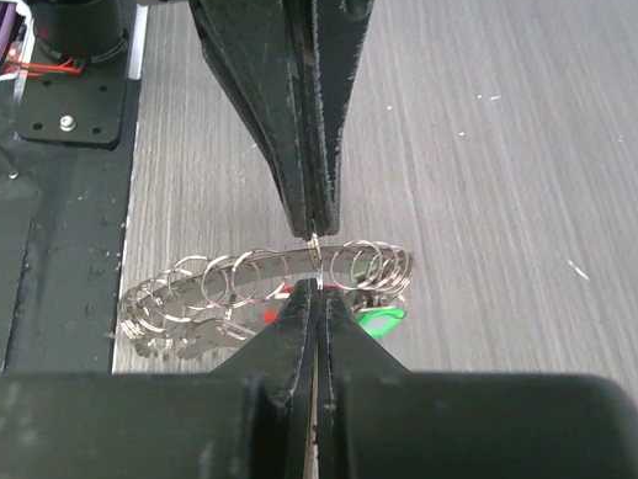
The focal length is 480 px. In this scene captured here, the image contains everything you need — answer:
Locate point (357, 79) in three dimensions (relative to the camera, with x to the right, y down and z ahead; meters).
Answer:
(0.036, -0.149, 0.446)

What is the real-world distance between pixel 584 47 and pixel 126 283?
0.55 meters

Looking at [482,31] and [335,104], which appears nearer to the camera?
[335,104]

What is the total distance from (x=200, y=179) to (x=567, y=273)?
1.039ft

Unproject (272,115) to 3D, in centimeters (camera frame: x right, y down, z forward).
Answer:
(-1.2, -3.3, 12.9)

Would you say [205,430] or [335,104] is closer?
[205,430]

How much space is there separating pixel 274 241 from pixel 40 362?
0.557ft

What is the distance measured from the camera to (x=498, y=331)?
1.228 feet

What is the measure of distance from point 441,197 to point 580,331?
0.16m

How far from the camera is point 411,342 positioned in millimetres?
355

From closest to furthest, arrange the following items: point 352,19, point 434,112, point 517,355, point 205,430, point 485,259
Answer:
point 205,430, point 352,19, point 517,355, point 485,259, point 434,112

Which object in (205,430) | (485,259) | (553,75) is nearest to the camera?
(205,430)

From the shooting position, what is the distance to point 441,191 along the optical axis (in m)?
0.42

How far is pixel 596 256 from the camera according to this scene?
42.6 centimetres

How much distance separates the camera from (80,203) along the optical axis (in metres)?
0.34

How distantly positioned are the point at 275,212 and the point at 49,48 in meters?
0.21

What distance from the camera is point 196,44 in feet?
1.38

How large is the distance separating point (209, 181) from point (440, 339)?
0.694 ft

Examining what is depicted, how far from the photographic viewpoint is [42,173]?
34.3cm

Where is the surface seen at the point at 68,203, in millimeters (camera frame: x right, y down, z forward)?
(-176, -25, 339)

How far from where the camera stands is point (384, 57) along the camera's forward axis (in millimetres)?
466

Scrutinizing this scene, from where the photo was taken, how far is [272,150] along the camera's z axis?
140mm

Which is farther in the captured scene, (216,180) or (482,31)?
(482,31)
